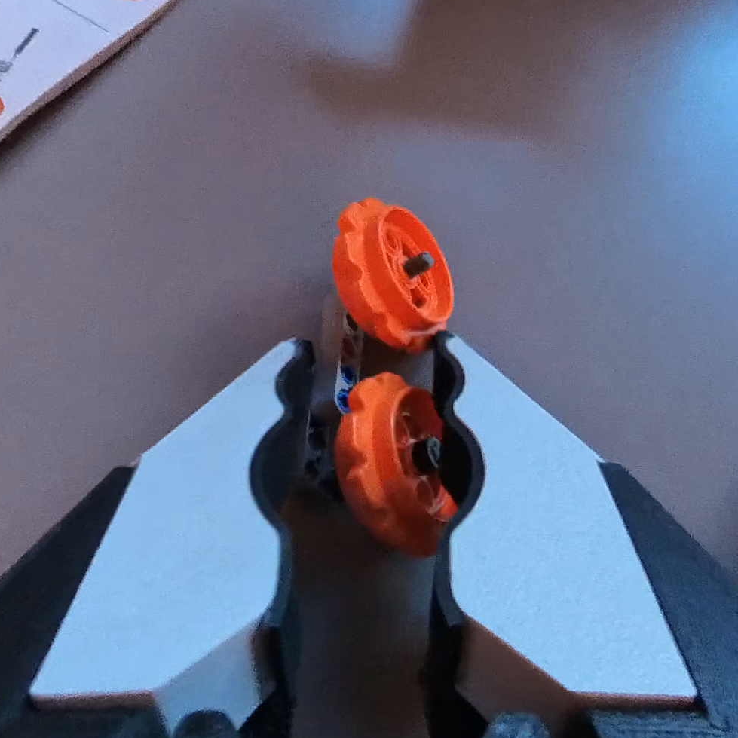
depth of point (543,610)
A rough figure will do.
Around 7 centimeters.

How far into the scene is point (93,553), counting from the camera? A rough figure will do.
Around 8 centimeters.

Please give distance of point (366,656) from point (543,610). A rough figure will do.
Around 8 centimeters.

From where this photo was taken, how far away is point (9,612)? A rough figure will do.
Around 7 centimeters.

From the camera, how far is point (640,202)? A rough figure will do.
Around 17 centimeters.

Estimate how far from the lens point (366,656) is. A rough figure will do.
Around 14 centimeters.

